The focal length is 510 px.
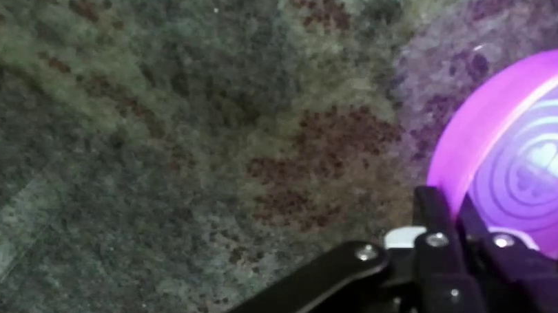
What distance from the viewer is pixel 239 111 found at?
19.6 centimetres

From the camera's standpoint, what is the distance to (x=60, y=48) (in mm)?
189

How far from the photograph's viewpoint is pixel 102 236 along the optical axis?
223 mm

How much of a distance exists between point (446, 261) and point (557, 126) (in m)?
0.10

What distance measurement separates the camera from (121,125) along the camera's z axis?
20.0 centimetres

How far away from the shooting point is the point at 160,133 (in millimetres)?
201

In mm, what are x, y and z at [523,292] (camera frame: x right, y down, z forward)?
(49, 27, 95)

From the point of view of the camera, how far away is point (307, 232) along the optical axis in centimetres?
21.9

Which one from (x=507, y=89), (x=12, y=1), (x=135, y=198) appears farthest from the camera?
(x=135, y=198)

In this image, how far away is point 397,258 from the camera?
12.5 cm

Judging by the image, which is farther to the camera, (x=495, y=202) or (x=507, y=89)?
(x=495, y=202)

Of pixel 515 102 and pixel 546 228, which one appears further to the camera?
pixel 546 228

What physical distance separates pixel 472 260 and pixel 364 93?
0.276 ft

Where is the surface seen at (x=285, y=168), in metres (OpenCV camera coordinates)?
(0.003, 0.005, 0.205)

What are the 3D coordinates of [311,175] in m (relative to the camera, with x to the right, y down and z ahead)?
(0.013, 0.008, 0.207)

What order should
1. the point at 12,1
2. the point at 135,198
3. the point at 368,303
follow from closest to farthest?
the point at 368,303 → the point at 12,1 → the point at 135,198

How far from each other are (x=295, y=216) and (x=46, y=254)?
106mm

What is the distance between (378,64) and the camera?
0.18 meters

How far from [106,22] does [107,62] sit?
0.01 m

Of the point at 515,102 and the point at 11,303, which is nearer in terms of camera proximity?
the point at 515,102

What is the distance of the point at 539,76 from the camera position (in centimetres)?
13.6

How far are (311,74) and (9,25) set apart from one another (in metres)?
0.10
